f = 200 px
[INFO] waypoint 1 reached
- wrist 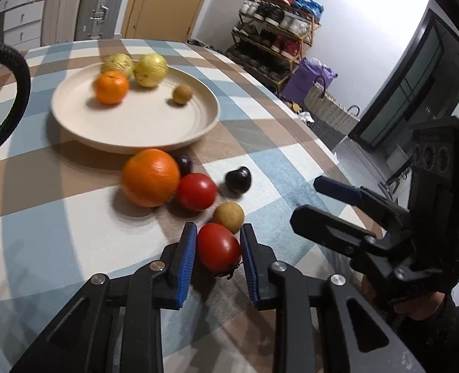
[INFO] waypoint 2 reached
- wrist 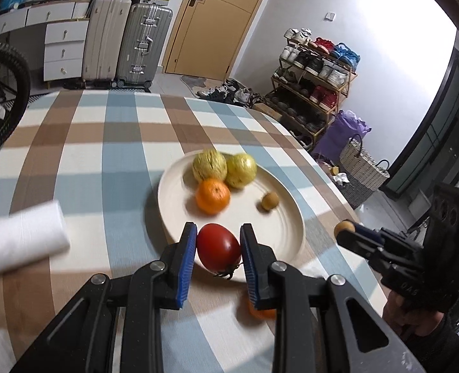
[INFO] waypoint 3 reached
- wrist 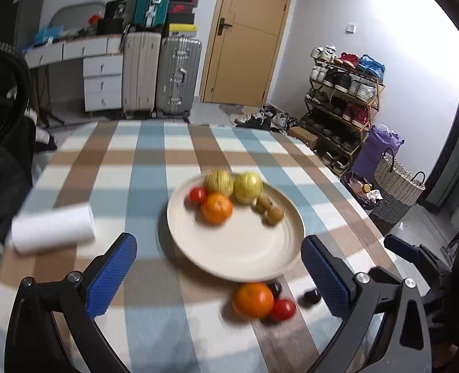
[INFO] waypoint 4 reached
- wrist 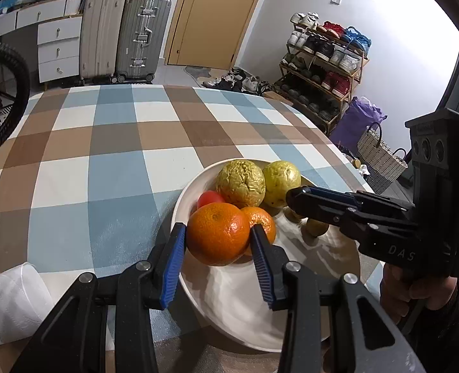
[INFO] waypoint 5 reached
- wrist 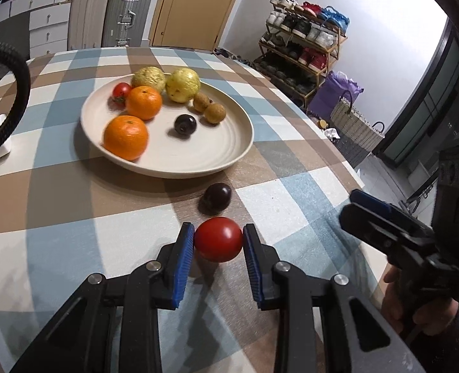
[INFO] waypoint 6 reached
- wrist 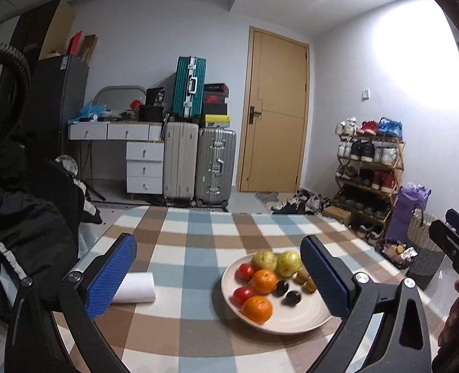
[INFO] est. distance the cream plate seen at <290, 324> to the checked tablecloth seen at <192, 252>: 24.8 centimetres
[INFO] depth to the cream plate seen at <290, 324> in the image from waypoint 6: 22.3 centimetres
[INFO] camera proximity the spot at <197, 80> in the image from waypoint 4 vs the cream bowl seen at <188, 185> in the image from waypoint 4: the cream bowl seen at <188, 185> in the image from waypoint 4
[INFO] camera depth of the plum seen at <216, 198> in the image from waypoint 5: 15.8 centimetres
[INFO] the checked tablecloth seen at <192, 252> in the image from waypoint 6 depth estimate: 39.4 centimetres
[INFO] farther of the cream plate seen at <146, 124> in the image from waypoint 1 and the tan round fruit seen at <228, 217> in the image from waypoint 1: the cream plate
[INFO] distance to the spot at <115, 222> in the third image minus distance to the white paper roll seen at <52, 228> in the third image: 7.9 centimetres
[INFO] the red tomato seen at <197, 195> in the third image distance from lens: 28.1 centimetres
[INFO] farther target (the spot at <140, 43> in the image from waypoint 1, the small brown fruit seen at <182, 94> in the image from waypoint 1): the spot at <140, 43> in the image from waypoint 1
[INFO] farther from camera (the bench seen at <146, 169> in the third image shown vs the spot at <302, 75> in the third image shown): the spot at <302, 75> in the third image shown
